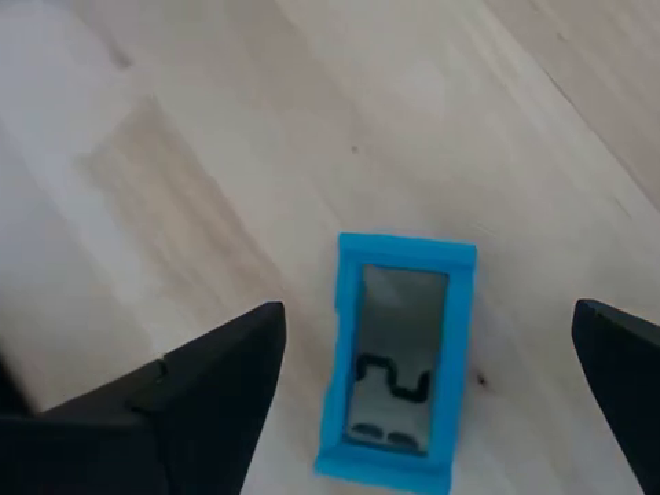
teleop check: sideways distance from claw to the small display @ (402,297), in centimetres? 0.8 cm to the left.
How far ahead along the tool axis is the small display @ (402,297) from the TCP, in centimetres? ~0.9 cm.
